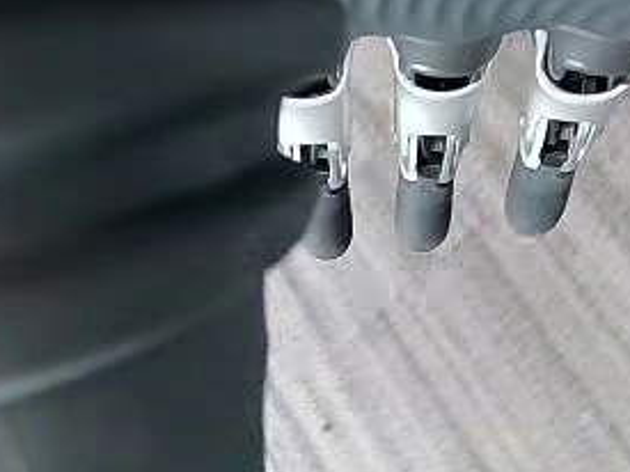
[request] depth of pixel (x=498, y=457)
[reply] Looks like 65.1 centimeters.
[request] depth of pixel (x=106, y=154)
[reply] Looks like 5.3 centimeters.
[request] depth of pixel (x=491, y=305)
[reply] Looks like 65.4 centimeters.
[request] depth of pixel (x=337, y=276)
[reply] Looks like 75.6 centimeters.
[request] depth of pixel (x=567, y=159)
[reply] Looks like 16.1 centimeters.
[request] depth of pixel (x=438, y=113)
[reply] Looks like 15.0 centimeters.
